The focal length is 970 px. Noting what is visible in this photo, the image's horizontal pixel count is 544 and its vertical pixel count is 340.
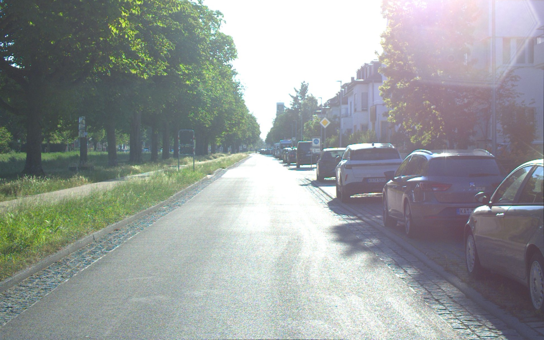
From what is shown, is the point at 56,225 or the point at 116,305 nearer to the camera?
the point at 116,305

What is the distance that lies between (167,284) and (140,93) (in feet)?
159

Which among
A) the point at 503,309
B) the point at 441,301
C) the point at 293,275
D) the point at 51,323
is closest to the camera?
the point at 51,323

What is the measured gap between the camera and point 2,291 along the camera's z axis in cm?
989

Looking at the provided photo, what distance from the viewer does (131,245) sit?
14460 millimetres

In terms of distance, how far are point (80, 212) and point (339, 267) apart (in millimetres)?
7502

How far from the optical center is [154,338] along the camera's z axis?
24.7 ft

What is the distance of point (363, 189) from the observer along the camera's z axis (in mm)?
26393

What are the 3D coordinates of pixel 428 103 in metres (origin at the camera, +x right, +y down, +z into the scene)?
(6.47, -2.55, 39.60)

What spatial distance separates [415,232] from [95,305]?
7.61m

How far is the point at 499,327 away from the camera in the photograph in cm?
830

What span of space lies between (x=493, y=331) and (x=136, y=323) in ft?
9.83

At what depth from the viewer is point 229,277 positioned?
10913 millimetres

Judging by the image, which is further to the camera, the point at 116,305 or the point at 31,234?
the point at 31,234

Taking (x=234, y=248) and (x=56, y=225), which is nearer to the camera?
(x=234, y=248)

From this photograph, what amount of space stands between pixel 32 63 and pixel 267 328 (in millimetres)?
32733

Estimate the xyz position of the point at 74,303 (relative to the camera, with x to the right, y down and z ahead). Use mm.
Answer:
(-1864, 1299, 9253)

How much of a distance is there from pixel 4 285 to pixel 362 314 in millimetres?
3817

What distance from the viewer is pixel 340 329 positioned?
7.98 meters

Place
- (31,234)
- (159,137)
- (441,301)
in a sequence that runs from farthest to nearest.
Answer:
(159,137)
(31,234)
(441,301)

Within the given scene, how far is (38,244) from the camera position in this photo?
13.3 meters

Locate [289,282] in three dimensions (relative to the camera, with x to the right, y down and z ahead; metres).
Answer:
(0.21, 1.25, 10.57)

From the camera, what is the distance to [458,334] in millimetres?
7972
